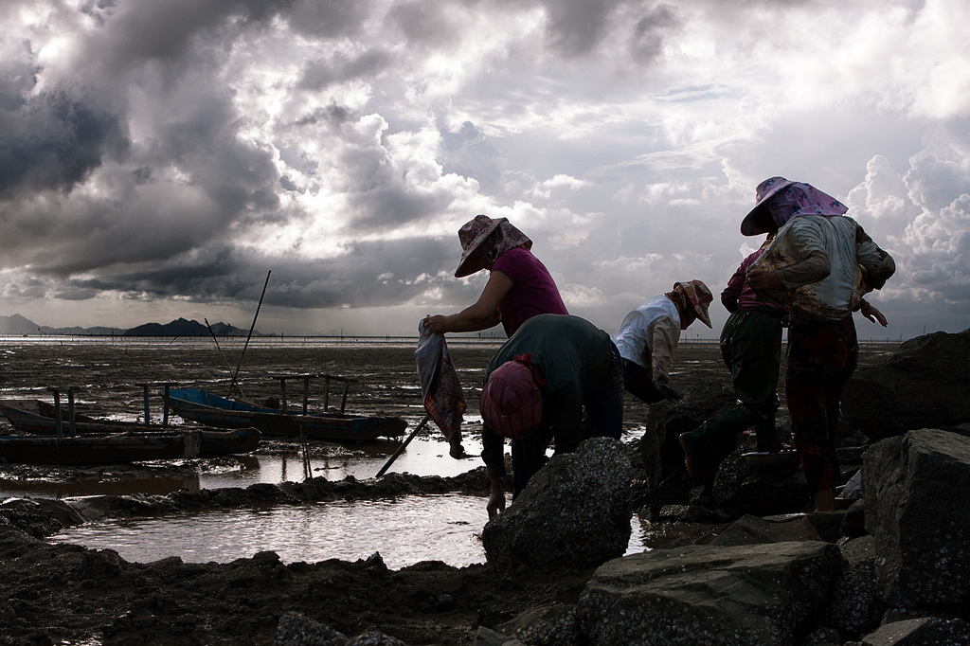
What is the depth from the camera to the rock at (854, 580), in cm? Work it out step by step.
Edges: (869, 535), (852, 638)
Real size across the line of sight ≈ 37.7 cm
Apparent size = √((869 − 852)² + (638 − 535)²) = 104 px
Focal length ≈ 690 px
Depth = focal length × real size / apparent size = 690 × 37.7 / 104 = 250.1 cm
